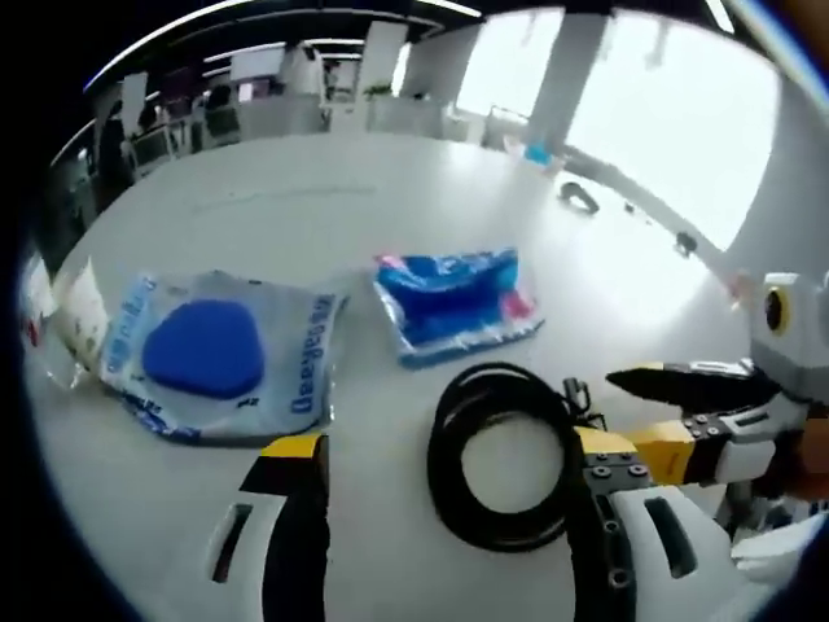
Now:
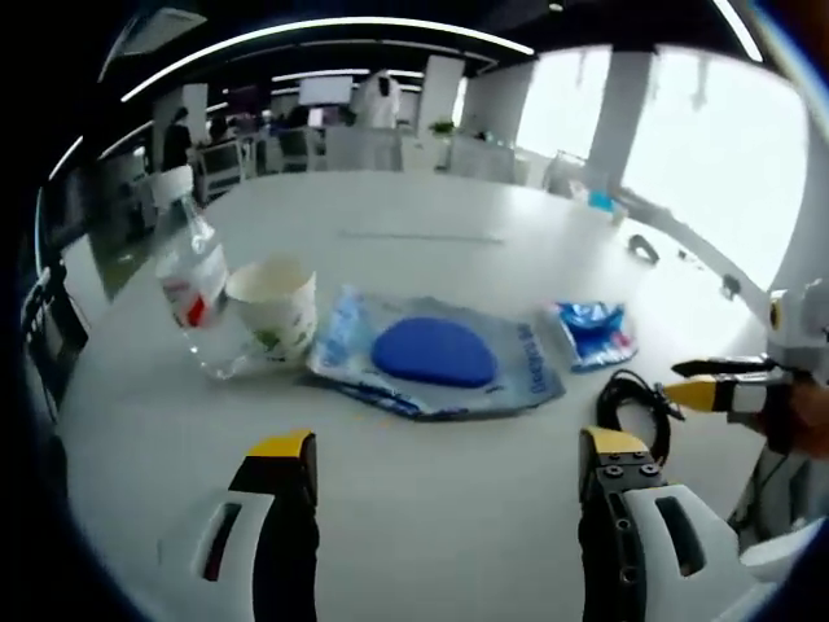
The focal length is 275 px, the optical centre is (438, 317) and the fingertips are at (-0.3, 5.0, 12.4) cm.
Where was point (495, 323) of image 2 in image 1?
[283, 298]
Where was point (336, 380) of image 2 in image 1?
[114, 388]
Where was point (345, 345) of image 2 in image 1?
[130, 345]
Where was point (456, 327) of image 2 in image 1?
[237, 309]
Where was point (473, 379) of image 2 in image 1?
[225, 386]
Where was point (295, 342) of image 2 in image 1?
[88, 349]
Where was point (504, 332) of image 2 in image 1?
[292, 311]
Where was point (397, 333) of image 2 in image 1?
[170, 326]
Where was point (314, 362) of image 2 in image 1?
[102, 369]
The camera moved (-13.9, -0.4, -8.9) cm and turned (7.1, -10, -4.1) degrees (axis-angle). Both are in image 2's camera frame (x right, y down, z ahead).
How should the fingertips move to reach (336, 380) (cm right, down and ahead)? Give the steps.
Match in image 1: (114, 388)
Lens distortion: too large to triangulate
Depth by eye: about 20.4 cm
Right of the camera: about -8.2 cm
Down from the camera: about 5.0 cm
Offset = (right, down, depth) - fingertips = (-8.2, 5.0, 20.4) - (-0.3, 5.0, 12.4) = (-7.9, 0.0, 8.0) cm
Would closing now pinch that exact spot? no
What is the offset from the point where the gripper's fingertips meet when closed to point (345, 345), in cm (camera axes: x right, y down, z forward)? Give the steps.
Match in image 1: (130, 345)
Lens distortion: too large to triangulate
Depth by eye: about 23.0 cm
Right of the camera: about -8.2 cm
Down from the camera: about 2.4 cm
Offset = (right, down, depth) - fingertips = (-8.2, 2.4, 23.0) - (-0.3, 5.0, 12.4) = (-7.9, -2.6, 10.6) cm
Would closing now pinch that exact spot? no
